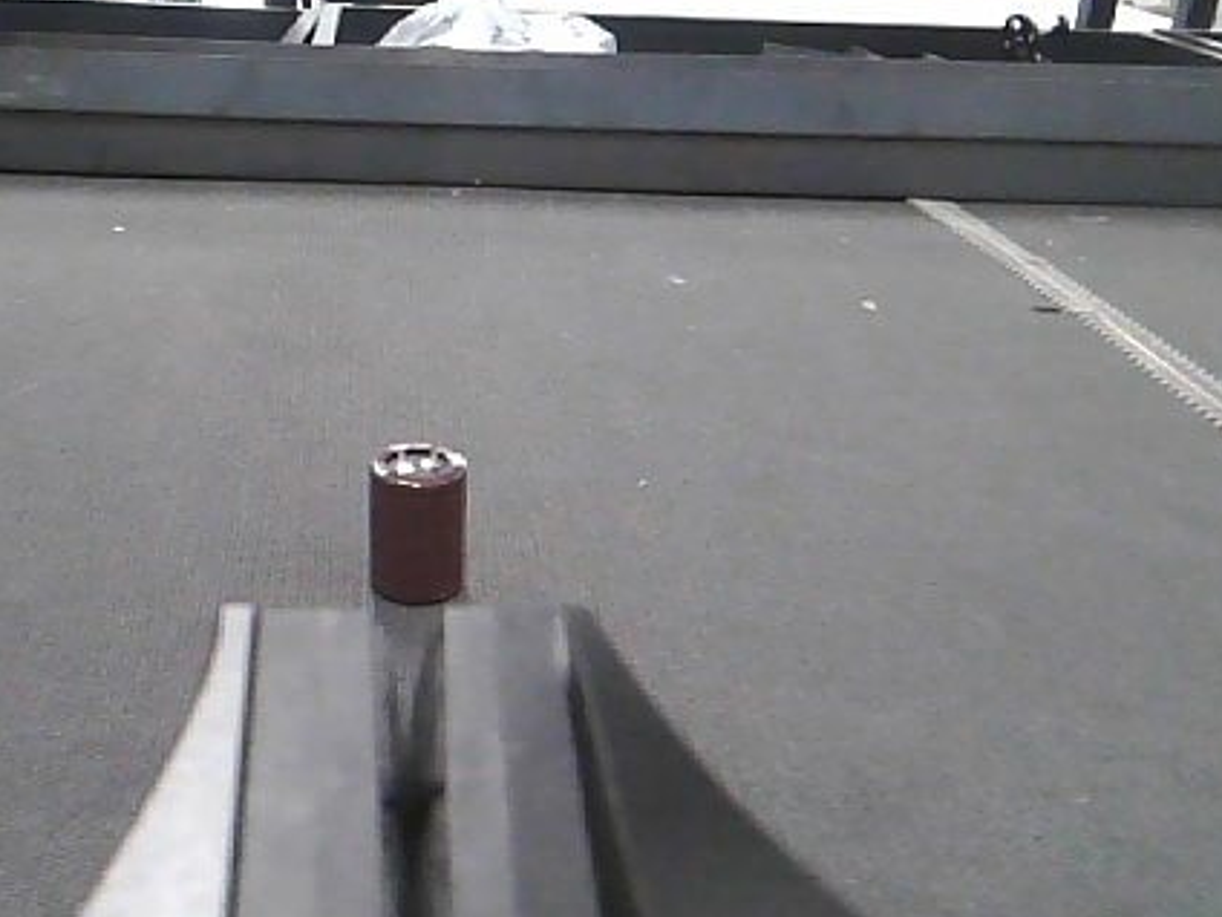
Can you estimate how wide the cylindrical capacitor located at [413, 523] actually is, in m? That'd be about 0.029 meters.
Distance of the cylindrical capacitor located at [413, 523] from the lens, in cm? About 43.3 centimeters.
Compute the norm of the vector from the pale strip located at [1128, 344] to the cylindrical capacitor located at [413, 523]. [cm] About 41.9 centimeters, straight-line.
